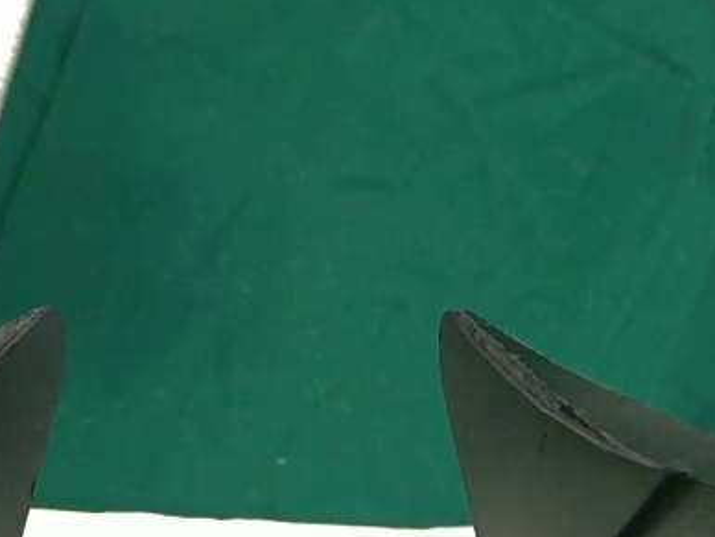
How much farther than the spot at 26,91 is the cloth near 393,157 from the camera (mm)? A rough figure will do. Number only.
92
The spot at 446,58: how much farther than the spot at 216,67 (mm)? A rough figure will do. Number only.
60
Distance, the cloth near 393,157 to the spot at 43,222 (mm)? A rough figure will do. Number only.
149
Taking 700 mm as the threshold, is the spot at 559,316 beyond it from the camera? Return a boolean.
False
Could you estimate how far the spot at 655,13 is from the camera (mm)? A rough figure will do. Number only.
387
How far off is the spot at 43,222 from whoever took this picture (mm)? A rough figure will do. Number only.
237
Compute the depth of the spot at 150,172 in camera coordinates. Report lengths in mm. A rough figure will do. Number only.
254
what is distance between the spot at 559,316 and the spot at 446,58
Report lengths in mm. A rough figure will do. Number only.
147
